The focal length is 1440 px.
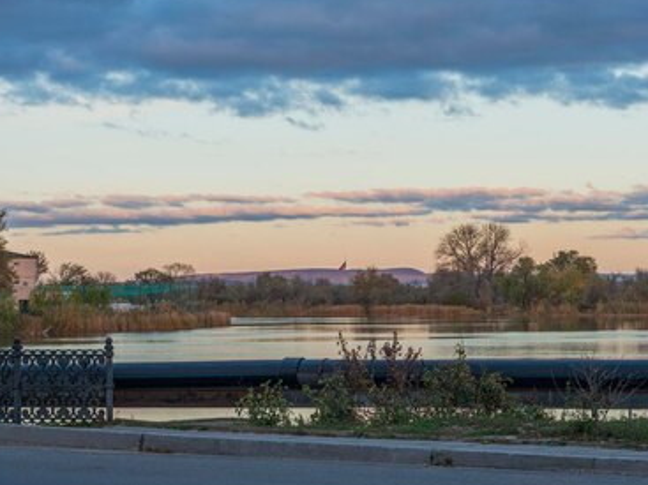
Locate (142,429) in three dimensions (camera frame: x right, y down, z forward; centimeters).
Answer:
(-237, 244, 1903)

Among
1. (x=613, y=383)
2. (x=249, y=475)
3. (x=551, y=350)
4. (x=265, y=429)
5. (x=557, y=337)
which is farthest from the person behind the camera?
(x=557, y=337)

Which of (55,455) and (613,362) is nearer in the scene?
(55,455)

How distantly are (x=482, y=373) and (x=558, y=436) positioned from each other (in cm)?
410

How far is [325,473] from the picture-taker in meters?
15.5

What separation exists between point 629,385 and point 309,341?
3418cm

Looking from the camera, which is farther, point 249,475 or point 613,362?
point 613,362

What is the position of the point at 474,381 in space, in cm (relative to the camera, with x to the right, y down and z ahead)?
(214, 198, 2054)

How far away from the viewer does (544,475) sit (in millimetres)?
15249

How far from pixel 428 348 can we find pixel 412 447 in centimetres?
2983

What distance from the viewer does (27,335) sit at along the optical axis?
78.8 meters

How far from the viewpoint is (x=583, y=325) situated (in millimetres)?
78888

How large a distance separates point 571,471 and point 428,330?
5504 centimetres

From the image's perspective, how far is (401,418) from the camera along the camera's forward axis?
19.2 m

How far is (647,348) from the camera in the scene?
46504 millimetres

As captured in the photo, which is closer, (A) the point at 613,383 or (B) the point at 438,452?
(B) the point at 438,452

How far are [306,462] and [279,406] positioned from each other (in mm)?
3485

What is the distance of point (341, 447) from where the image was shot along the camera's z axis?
1680 cm

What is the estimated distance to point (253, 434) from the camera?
59.7 ft

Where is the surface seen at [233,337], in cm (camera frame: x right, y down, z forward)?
(-395, 418, 6379)

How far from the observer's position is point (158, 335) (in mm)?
70917

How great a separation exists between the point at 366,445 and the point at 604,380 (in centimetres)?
512

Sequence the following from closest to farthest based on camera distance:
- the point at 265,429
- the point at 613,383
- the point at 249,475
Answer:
the point at 249,475
the point at 265,429
the point at 613,383
